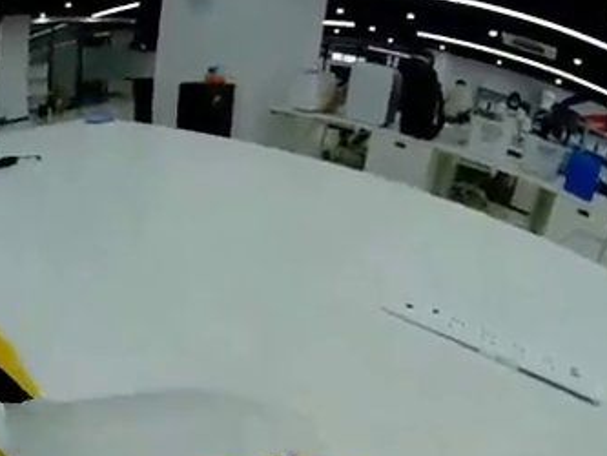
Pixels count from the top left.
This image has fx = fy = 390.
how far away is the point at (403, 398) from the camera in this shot Looks like 12.3 inches.
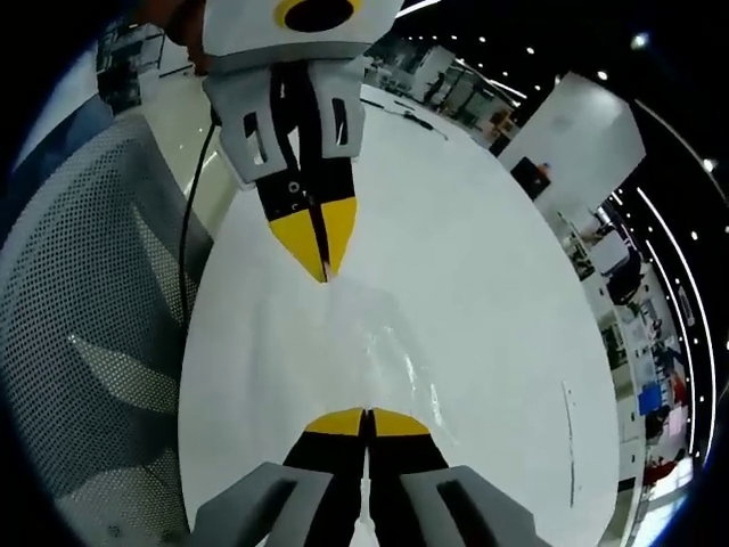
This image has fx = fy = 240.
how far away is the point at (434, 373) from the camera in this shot Looks like 9.5 inches.
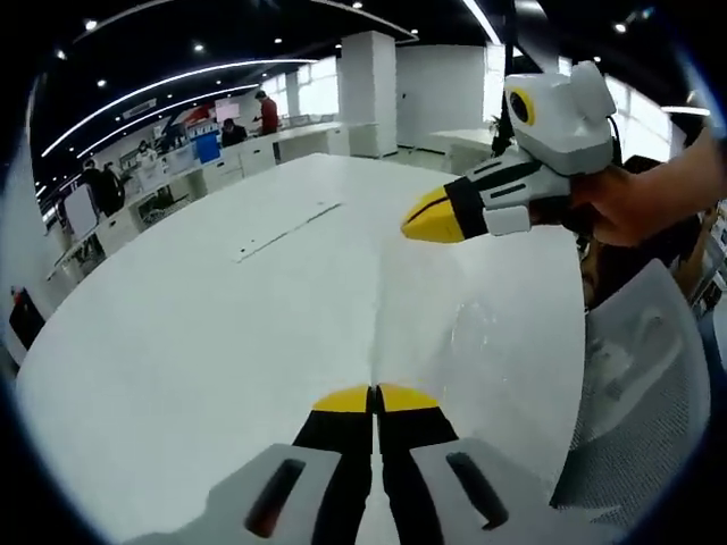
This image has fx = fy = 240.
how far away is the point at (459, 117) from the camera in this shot Looks like 146.2 inches.
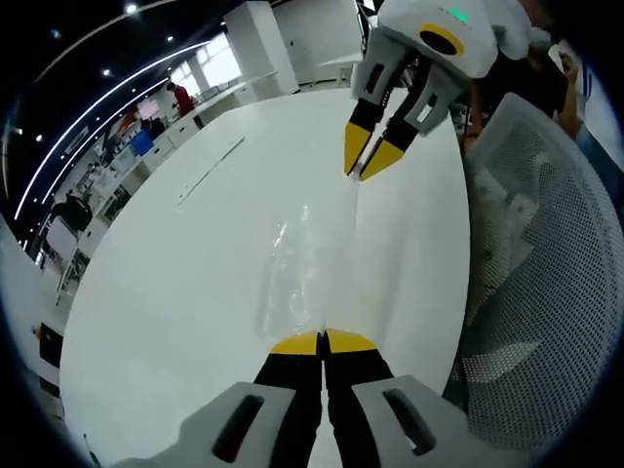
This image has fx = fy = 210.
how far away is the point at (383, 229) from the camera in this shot Looks like 9.9 inches.
